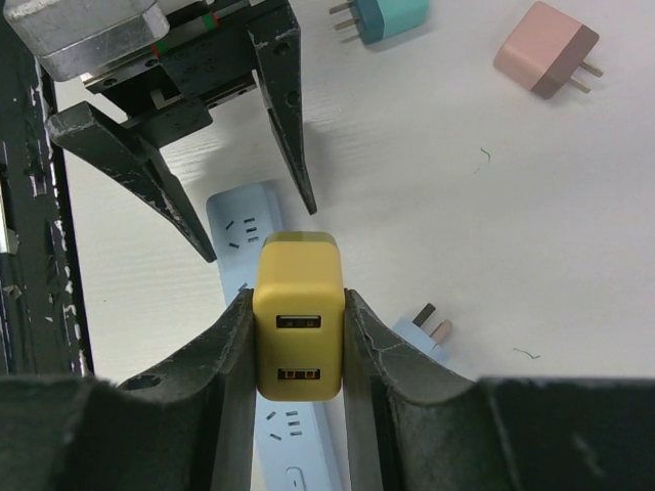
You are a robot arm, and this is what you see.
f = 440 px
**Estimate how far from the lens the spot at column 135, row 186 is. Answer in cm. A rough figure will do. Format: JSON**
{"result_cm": 22}

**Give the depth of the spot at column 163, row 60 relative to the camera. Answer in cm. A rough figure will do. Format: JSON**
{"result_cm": 19}

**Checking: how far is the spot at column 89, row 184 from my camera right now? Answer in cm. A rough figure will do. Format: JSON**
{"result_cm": 33}

